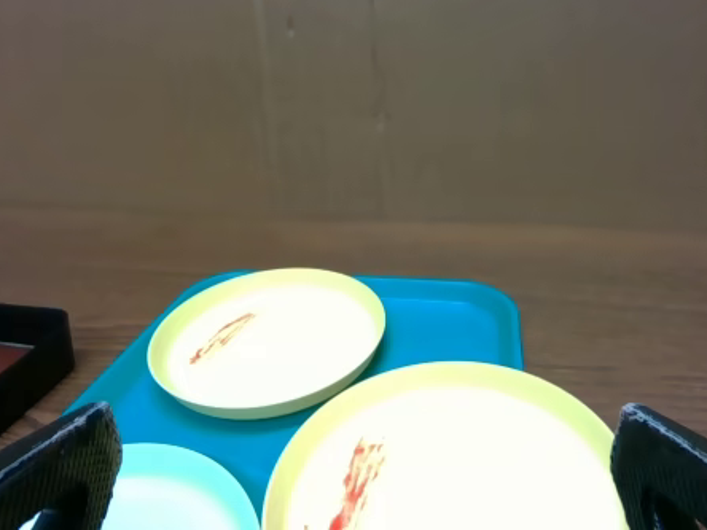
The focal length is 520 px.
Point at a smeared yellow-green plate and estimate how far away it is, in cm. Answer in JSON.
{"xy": [263, 346], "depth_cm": 42.1}
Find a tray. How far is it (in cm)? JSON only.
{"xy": [451, 317], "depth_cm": 44.3}
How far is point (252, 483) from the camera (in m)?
0.303
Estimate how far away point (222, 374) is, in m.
0.391
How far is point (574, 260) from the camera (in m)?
0.522
